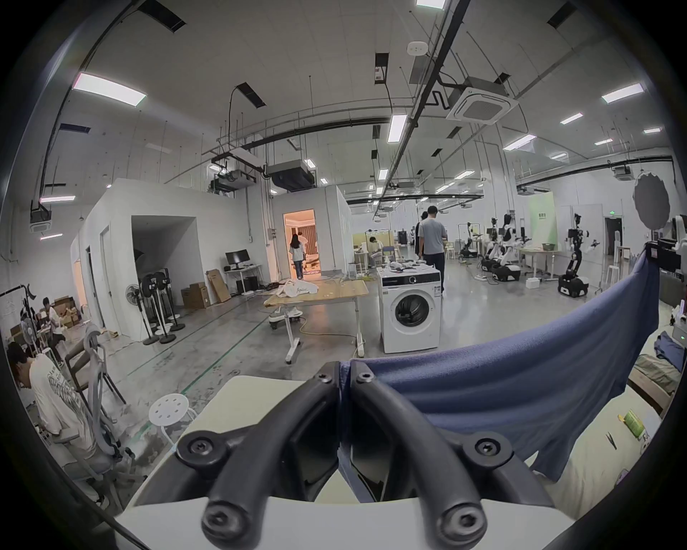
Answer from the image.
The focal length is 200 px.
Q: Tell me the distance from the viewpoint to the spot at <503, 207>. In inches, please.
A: 201.3 inches
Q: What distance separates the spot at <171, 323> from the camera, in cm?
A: 315.3 centimetres
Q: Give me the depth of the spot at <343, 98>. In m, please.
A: 4.137 metres
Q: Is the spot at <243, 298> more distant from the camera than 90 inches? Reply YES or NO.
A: YES
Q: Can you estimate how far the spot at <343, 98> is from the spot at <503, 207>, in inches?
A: 233.6 inches
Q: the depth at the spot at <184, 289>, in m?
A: 4.291 metres
